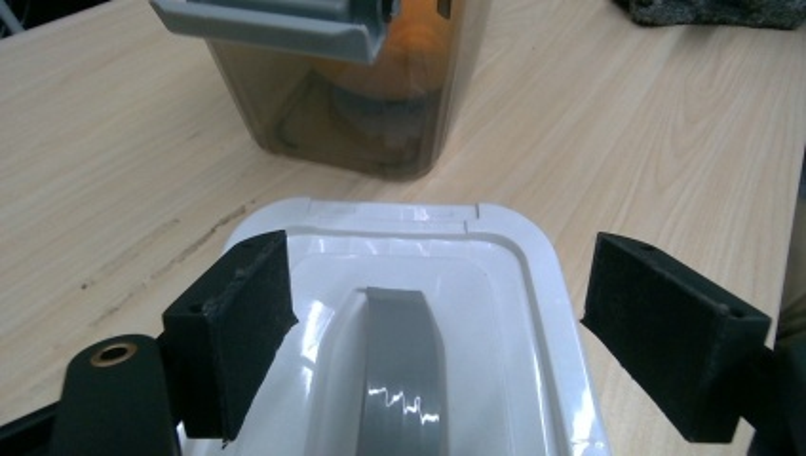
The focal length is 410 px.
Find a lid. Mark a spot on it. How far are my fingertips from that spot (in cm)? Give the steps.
Where the fingertips would meet: at (438, 255), depth ≈ 11.4 cm
Lid: at (333, 29), depth ≈ 14.6 cm
Ahead = object depth − fingertip depth = 14.6 − 11.4 = 3.2 cm
Right of the fingertips ≈ -3.4 cm
Down from the fingertips ≈ -7.8 cm
Total distance = √(ahead² + right² + down²) = √(3.2² + (-3.4)² + (-7.8)²) = 9.1 cm
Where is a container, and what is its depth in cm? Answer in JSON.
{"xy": [314, 44], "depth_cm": 15.2}
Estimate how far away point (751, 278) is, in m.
0.21
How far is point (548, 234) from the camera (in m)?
0.23
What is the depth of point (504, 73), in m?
0.34
